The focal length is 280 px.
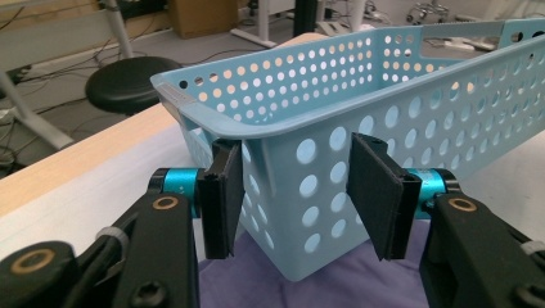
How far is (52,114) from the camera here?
1440 mm

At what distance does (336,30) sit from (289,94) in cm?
190.8

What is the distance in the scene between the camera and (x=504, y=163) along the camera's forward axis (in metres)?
0.290

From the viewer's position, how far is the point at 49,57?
4.580 feet

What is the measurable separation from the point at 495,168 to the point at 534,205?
49 mm

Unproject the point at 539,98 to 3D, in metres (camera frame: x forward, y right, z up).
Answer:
(0.218, 0.212, 0.043)

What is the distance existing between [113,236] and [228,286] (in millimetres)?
114

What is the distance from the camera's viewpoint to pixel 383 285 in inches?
6.37

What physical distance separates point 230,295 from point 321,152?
10.8cm

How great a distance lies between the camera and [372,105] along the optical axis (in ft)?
0.370

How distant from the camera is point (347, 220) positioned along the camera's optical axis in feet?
0.459

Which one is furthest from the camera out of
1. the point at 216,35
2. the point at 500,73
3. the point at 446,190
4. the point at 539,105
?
the point at 216,35

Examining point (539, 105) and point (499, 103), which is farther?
point (539, 105)

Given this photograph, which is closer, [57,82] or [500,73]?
[500,73]

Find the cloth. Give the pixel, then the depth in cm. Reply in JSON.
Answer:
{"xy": [334, 282], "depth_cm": 16.4}

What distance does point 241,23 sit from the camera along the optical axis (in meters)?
2.473

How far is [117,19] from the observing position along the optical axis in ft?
4.855

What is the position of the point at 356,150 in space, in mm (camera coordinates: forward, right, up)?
(97, 30, 1)
